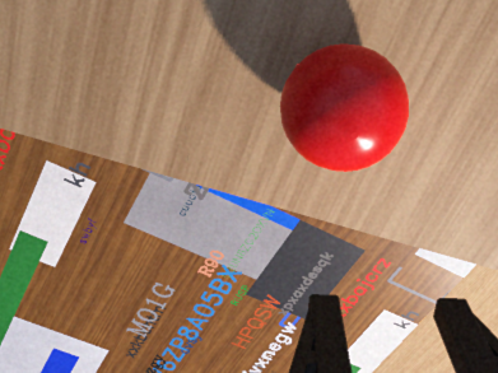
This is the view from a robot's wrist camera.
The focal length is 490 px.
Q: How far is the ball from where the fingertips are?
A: 115 millimeters.
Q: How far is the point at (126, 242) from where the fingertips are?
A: 249 millimeters.
